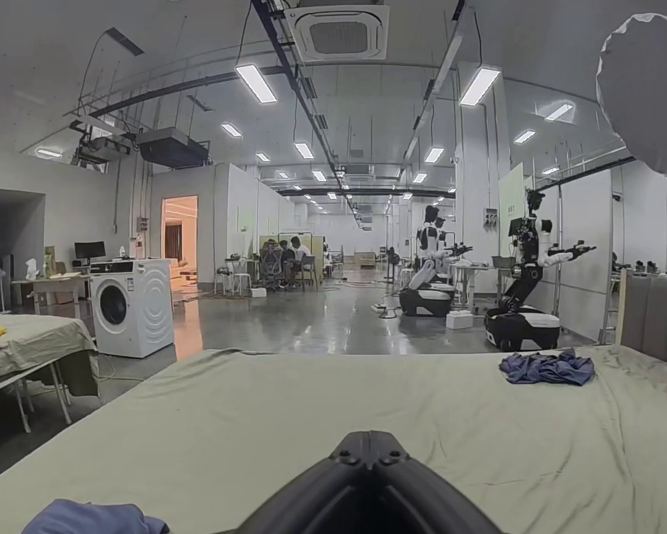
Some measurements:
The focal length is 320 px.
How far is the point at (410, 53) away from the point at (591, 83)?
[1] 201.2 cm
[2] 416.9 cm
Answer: 2
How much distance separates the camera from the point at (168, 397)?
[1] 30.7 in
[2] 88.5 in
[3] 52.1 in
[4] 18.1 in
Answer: 1
